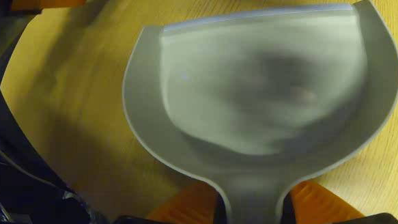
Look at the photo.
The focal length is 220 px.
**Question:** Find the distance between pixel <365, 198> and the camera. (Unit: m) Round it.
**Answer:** Estimated at 0.12 metres.

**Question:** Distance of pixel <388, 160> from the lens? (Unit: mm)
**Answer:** That's 116 millimetres.

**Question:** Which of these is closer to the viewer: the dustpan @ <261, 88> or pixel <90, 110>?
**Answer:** The dustpan @ <261, 88>, it seems.

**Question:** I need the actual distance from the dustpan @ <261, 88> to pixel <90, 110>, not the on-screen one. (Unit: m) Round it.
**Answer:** It comes to 0.20 metres.

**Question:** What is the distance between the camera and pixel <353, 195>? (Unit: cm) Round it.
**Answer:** About 12 centimetres from the camera.

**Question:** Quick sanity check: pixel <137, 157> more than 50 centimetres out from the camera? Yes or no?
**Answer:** no

